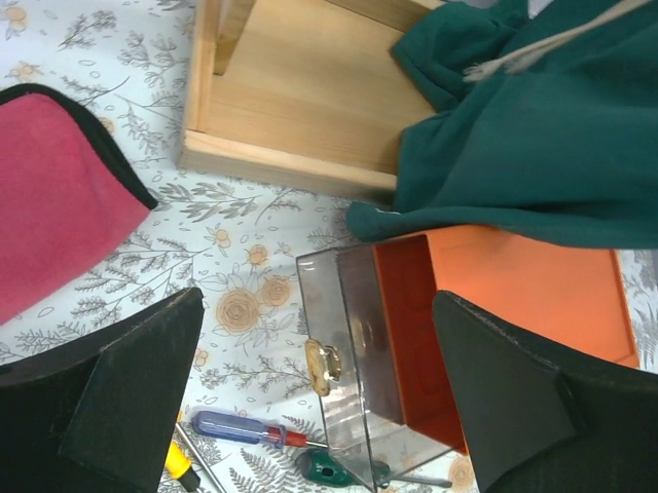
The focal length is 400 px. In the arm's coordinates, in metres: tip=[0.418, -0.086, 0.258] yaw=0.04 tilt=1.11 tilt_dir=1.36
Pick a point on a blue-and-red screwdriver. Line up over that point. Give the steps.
Blue-and-red screwdriver: at (218, 425)
Spot straight below the gripper: (200, 311)
Gap right in the image ≈ 0.017 m
Gap up in the image ≈ -0.095 m
Image right, in the arm's axes = (cos(yaw), sin(yaw)) = (cos(0.04), sin(0.04)) = (0.999, 0.040)
Image up, in the arm's axes = (-sin(yaw), cos(yaw)) = (-0.040, 0.999)
Move = gap right * image right + gap up * image up = 0.017 * (0.999, 0.040) + (-0.095) * (-0.040, 0.999) = (0.021, -0.094) m
Goal = tip + move = (0.418, -0.086) + (0.021, -0.094) = (0.439, -0.180) m
Length of the move = sqrt(0.021^2 + (-0.094)^2) = 0.096 m
Already lined up (within 0.02 m)? 0.096 >= 0.02, so no
